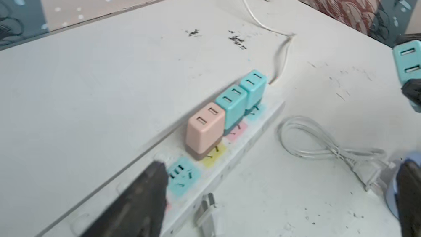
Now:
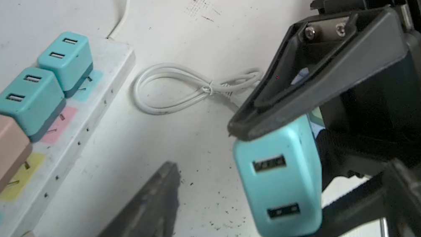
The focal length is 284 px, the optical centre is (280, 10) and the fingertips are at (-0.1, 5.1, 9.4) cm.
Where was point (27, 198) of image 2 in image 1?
[215, 170]
